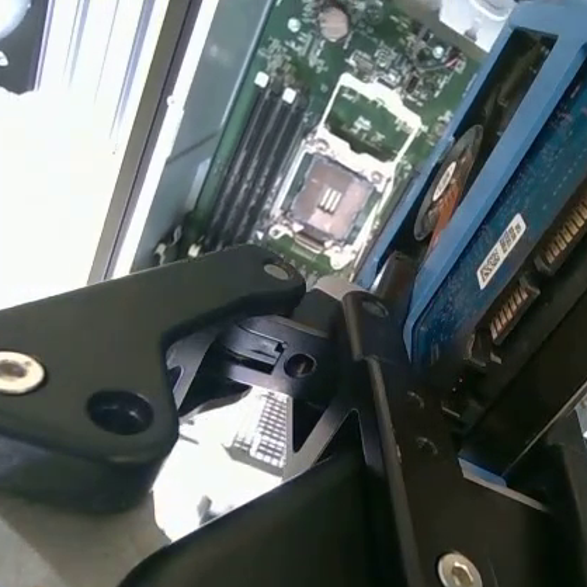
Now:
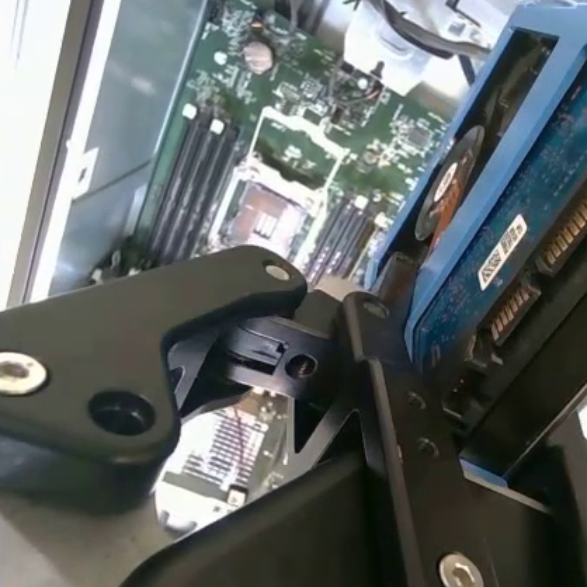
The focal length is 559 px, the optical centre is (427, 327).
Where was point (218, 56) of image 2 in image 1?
[291, 23]
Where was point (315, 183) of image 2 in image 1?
[384, 156]
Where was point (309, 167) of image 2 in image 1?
[378, 140]
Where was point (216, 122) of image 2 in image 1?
[289, 91]
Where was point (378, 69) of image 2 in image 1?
[473, 29]
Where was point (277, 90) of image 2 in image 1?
[350, 59]
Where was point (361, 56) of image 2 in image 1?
[457, 17]
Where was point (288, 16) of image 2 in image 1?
out of view
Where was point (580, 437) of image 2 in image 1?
on the gripper
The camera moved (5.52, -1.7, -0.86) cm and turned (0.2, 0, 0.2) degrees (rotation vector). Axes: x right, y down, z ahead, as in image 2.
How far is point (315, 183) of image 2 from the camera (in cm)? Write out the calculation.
Same point in image 1: (384, 156)
Lens distortion: small
Corrected for the turn = (384, 156) rotated by (-0.2, 0, -0.2) degrees = (383, 158)
Shift in x = 383 − 315 = 68 px
Pixels from centre = 383 − 427 = -44 px
Depth = (focal length × move right − pixels from centre × move ahead) ÷ shift = (559 × 5.52 − (-44) × (-0.86)) ÷ 68 = (3085.68 − 37.84) ÷ 68 = 3047.84 ÷ 68 = 44.8 cm
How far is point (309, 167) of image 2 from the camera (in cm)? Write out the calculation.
Same point in image 1: (378, 140)
Lens distortion: small
Corrected for the turn = (378, 140) rotated by (-0.2, 0, -0.2) degrees = (377, 142)
Shift in x = 377 − 309 = 68 px
Pixels from centre = 377 − 427 = -50 px
Depth = (focal length × move right − pixels from centre × move ahead) ÷ shift = (559 × 5.52 − (-50) × (-0.86)) ÷ 68 = (3085.68 − 43) ÷ 68 = 3042.68 ÷ 68 = 44.7 cm
